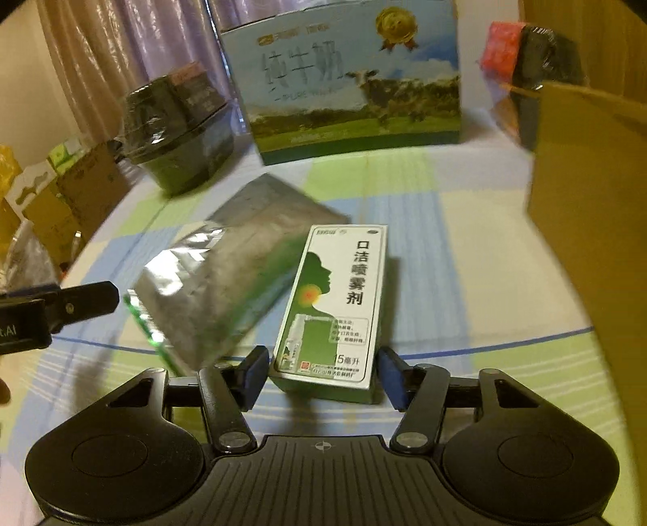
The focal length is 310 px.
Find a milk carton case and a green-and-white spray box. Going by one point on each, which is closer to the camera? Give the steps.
Milk carton case: at (343, 77), depth ≈ 29.4 cm
Green-and-white spray box: at (335, 299), depth ≈ 15.3 cm
Depths: 15.3 < 29.4
Answer: green-and-white spray box
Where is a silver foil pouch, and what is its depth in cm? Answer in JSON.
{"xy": [226, 275], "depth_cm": 19.6}
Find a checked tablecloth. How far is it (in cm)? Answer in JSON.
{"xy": [477, 259], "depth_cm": 21.3}
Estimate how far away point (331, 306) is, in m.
0.151
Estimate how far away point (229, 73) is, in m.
0.294
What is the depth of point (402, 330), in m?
0.189
